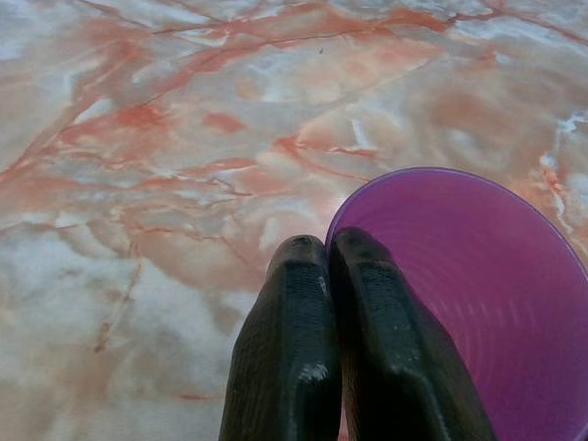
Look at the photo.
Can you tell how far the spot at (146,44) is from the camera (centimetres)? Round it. Looks like 31 cm.
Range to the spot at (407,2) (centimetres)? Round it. Somewhere near 42 cm.
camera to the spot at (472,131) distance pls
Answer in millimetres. Estimated at 281 mm.
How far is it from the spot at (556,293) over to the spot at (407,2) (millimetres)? About 399 mm apart.
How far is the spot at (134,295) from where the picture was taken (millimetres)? About 176 mm from the camera.
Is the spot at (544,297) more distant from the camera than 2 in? yes
